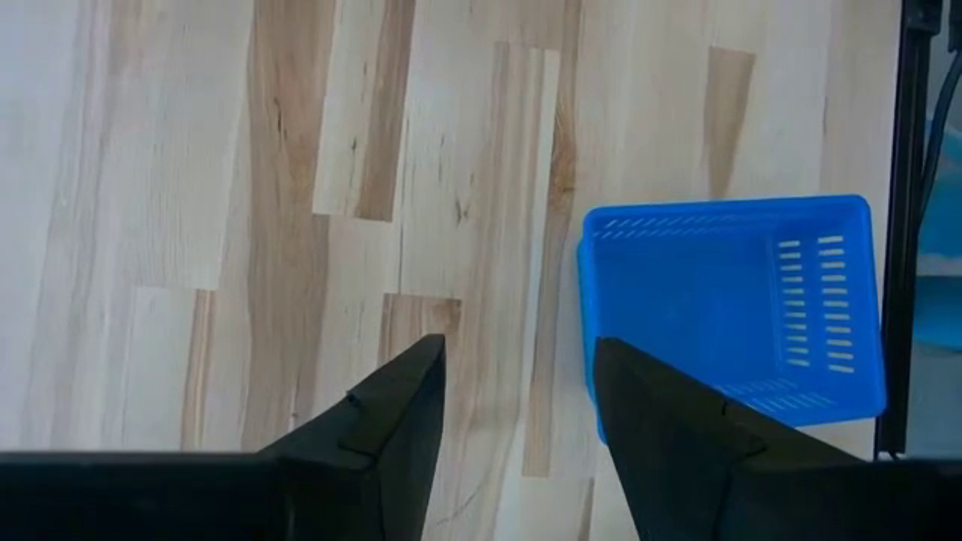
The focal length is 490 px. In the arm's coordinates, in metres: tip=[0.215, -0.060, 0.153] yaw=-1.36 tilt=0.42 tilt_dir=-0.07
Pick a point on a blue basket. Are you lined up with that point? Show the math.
Blue basket: pixel (729, 283)
Going straight down, the gripper lands at: (466, 324)
Gap right in the image ≈ 0.163 m
Gap up in the image ≈ 0.024 m
Image right, in the arm's axes = (cos(yaw), sin(yaw)) = (cos(-1.36), sin(-1.36)) = (0.209, -0.978)
Image up, in the arm's axes = (-sin(yaw), cos(yaw)) = (0.978, 0.209)
Move = gap right · image right + gap up · image up = 0.163 · (0.209, -0.978) + 0.024 · (0.978, 0.209) = (0.058, -0.154) m
Goal = tip + move = (0.215, -0.060) + (0.058, -0.154) = (0.273, -0.214) m
Length of the move = √(0.058² + (-0.154)²) = 0.165 m
Lined up (within 0.02 m)? 0.165 ≥ 0.02, so no
